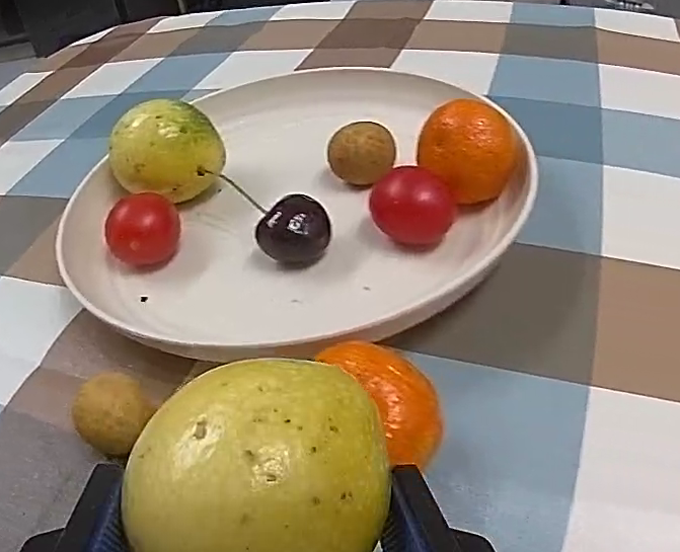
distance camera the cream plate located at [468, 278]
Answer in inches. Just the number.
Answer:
7
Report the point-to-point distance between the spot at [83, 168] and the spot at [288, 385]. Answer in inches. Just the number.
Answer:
11
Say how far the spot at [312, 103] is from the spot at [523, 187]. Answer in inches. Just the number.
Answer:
5
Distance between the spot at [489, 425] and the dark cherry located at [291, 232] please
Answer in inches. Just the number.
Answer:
4
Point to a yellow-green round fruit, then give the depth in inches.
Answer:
[253, 490], 4 inches
